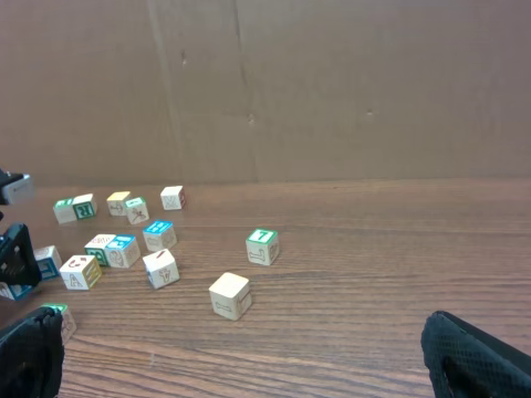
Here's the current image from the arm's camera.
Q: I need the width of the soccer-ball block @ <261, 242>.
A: 3.8cm
